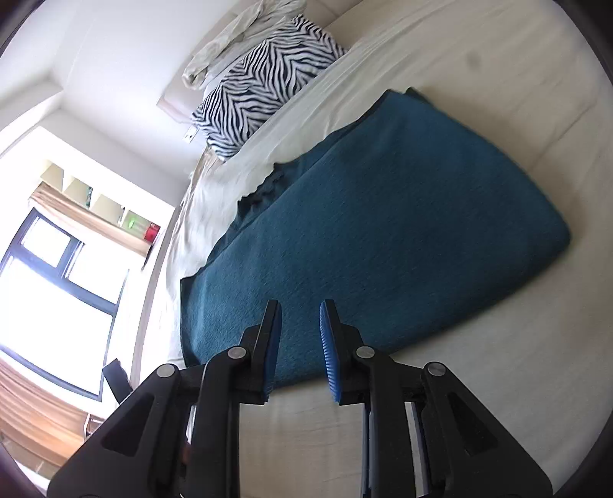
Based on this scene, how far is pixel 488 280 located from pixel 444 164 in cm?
10.0

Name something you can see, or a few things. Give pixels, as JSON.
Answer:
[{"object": "window", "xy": [53, 290]}]

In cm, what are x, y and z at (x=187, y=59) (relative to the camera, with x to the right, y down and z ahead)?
(-91.5, -152.2, 130.6)

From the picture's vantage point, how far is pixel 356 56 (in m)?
0.41

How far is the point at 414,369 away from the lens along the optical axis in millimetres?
69

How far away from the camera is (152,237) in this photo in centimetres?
237.4

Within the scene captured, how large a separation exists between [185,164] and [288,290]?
239.2cm

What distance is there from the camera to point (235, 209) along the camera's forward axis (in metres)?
0.46

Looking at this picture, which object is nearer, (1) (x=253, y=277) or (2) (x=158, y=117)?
(1) (x=253, y=277)

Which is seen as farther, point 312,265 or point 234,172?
point 234,172

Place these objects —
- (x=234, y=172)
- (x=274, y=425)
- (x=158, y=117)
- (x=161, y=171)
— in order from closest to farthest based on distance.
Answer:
1. (x=274, y=425)
2. (x=234, y=172)
3. (x=158, y=117)
4. (x=161, y=171)

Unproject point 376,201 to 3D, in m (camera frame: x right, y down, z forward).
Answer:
(0.066, -0.039, 0.195)

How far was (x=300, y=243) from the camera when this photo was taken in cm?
24.5

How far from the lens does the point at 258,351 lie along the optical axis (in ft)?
0.26

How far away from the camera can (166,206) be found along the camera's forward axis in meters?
2.05

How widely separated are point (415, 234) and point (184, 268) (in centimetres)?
55.7

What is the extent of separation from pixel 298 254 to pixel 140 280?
2.27m

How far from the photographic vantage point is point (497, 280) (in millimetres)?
98
